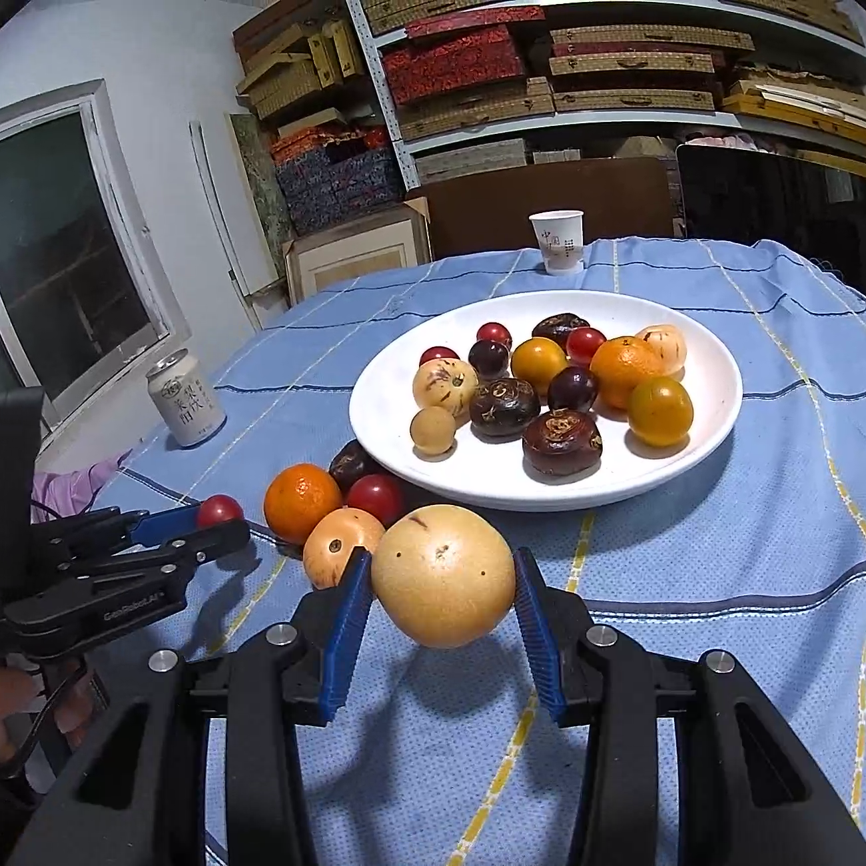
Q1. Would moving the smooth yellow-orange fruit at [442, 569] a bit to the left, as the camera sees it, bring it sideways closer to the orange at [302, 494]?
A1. yes

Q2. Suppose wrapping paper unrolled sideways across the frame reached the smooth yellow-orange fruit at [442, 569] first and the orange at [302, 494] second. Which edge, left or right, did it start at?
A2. right

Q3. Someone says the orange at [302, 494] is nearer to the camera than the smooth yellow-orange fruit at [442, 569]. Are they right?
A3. no

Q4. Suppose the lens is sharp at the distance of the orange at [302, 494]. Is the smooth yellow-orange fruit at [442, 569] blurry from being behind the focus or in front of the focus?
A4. in front of the focus

